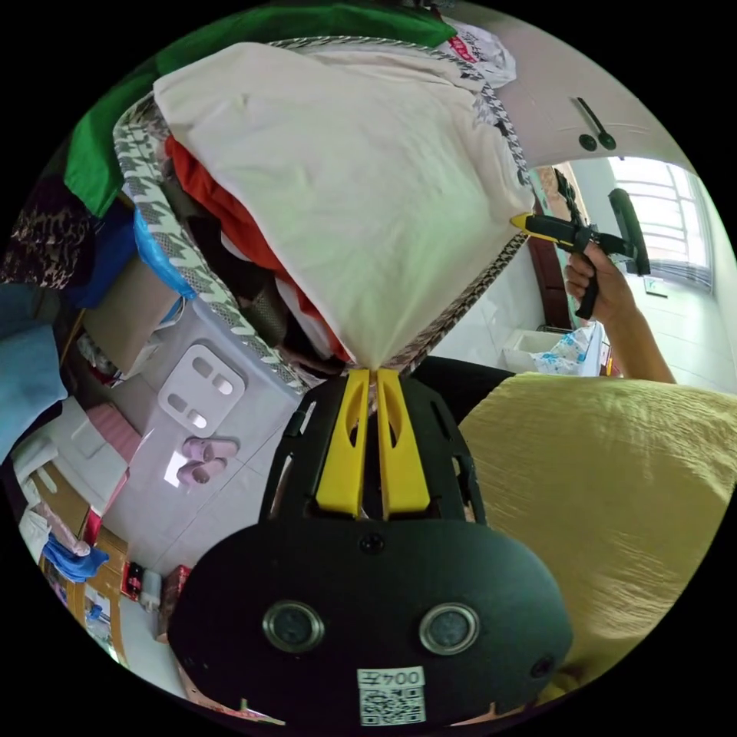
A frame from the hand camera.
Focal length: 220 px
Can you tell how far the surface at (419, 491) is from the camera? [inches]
~2.5 inches
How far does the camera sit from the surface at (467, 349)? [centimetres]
~180.1 centimetres
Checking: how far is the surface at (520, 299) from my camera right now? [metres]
~2.048 metres
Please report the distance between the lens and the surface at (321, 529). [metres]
~0.048 metres
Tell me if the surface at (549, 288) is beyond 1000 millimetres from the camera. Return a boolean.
true
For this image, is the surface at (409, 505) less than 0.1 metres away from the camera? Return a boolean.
true
